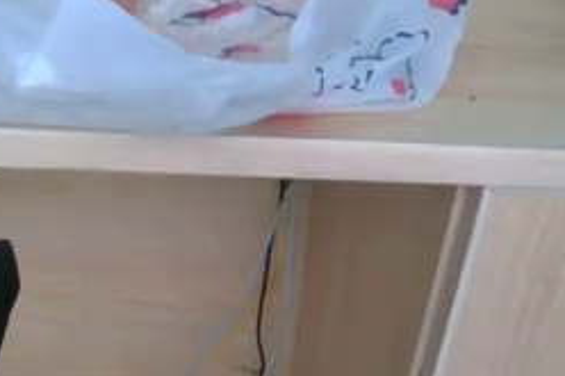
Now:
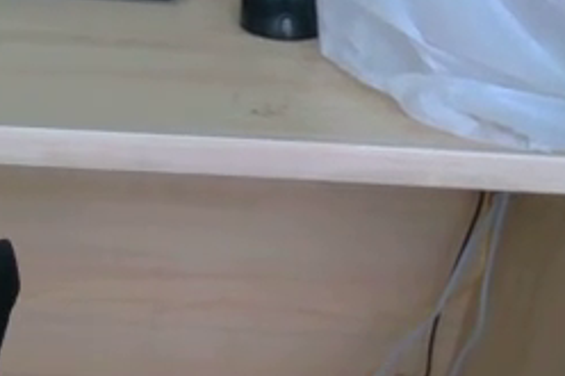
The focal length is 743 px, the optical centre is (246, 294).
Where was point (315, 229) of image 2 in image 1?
[118, 218]
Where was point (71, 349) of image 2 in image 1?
out of view
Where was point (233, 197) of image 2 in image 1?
[28, 186]
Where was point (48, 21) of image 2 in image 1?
out of view
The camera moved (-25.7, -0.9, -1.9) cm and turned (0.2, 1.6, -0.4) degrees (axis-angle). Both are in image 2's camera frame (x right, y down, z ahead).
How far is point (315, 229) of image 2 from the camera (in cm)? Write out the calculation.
Same point in image 1: (118, 218)
Lens distortion: small
Corrected for the turn = (118, 218) rotated by (-0.2, -1.6, 0.4) degrees = (97, 219)
Disparity in x = 97 − 315 = -218 px
Pixels from centre = 97 − 246 = -149 px
Depth = (focal length × move right − pixels from centre × move ahead) ÷ disparity = (743 × (-25.7) − (-149) × (-1.9)) ÷ (-218) = (-19095.1 − 283.1) ÷ (-218) = -19378.2 ÷ (-218) = 88.9 cm
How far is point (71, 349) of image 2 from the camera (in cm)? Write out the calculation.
Same point in image 1: out of view, so can't triangulate
Depth by eye ≈ 99.4 cm
